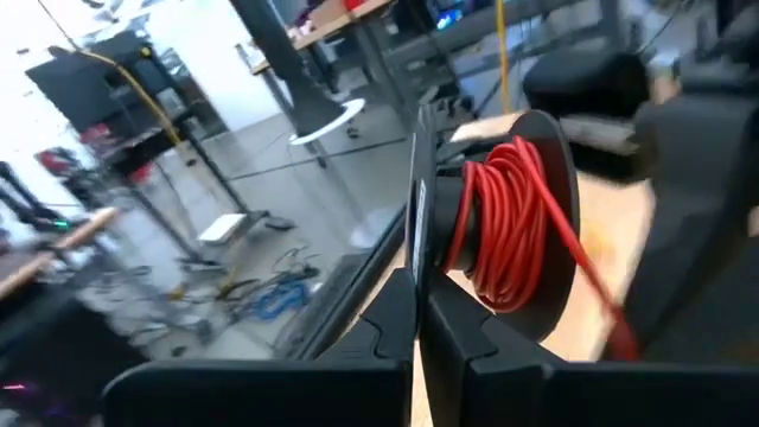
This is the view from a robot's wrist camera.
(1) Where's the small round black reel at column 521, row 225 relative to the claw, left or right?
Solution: Right.
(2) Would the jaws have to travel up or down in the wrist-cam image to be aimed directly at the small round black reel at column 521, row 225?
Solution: Up.
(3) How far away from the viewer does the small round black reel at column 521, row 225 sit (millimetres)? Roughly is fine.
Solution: 94 mm.
